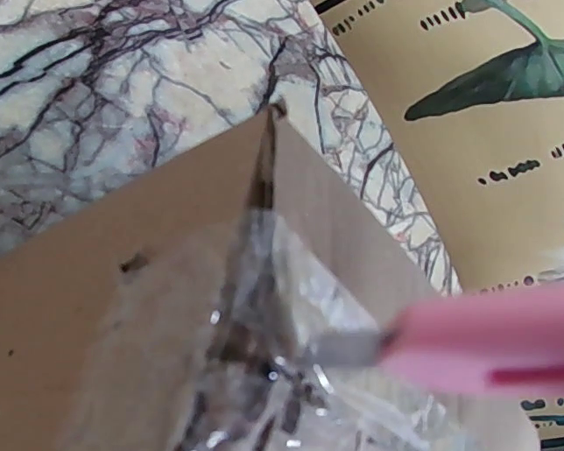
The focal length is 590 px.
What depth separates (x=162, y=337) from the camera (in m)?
0.108

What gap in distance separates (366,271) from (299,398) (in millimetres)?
43

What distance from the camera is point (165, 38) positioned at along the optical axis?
37.4 cm

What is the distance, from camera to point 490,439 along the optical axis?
17.7cm

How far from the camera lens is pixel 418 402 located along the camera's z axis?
0.457 ft

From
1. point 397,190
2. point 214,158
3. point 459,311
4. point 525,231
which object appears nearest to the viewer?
point 459,311

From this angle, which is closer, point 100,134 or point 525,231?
point 100,134

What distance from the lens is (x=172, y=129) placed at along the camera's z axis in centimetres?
35.3

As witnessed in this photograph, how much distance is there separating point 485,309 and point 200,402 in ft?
0.162

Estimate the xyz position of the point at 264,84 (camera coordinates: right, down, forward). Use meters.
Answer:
(-0.010, -0.111, 0.453)

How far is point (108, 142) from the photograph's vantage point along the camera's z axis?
0.310 metres

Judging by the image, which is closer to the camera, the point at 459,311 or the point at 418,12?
the point at 459,311

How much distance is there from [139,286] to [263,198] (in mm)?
34

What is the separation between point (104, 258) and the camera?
14.6cm

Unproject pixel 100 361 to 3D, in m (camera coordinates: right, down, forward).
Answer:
(-0.038, 0.029, 0.118)

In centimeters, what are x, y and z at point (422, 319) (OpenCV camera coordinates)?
(1.8, 1.1, 7.1)

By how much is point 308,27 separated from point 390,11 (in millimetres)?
118

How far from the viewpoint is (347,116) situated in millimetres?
549

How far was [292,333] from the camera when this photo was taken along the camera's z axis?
10.9 centimetres

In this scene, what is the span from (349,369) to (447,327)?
0.176ft

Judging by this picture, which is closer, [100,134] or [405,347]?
[405,347]

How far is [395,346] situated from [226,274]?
41mm

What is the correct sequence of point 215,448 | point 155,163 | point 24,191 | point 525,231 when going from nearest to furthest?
point 215,448 < point 24,191 < point 155,163 < point 525,231
